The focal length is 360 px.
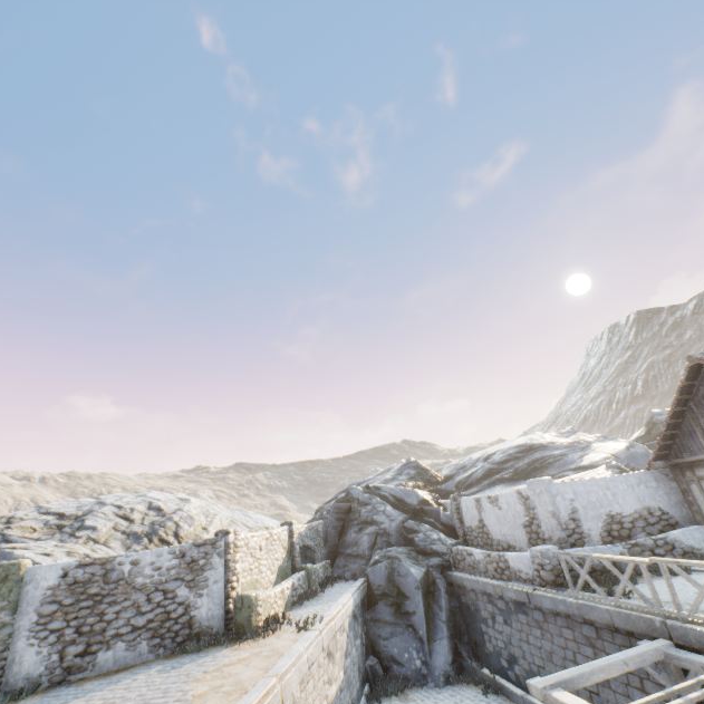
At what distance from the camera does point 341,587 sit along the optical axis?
1693 centimetres

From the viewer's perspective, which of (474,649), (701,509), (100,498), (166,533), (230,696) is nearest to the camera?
(230,696)

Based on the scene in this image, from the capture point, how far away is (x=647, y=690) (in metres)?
8.01

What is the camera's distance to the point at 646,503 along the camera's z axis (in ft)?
41.5

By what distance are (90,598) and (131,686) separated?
320cm

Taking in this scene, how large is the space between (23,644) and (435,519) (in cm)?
1700

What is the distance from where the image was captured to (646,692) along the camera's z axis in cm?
803

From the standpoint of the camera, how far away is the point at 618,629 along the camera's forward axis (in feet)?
28.9

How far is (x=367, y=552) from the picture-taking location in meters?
18.4

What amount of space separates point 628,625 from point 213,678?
32.3 feet

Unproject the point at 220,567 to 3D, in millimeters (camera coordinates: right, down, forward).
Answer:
(-4520, 7448, 12229)

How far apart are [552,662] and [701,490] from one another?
296 inches

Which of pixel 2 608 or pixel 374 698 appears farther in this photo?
pixel 374 698

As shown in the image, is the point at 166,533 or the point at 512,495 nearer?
the point at 512,495

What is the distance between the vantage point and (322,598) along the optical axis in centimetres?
1518

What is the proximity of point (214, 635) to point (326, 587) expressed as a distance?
7.38m

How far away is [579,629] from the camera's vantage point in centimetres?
984

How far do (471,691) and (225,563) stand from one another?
994 centimetres

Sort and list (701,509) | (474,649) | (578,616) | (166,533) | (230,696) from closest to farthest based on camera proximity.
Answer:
1. (230,696)
2. (578,616)
3. (701,509)
4. (474,649)
5. (166,533)

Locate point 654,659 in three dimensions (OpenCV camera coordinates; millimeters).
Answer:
(5855, 5995, 6905)

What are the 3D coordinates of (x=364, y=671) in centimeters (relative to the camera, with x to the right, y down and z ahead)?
(48, 1255, 1393)

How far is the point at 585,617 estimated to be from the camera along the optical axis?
31.2 ft
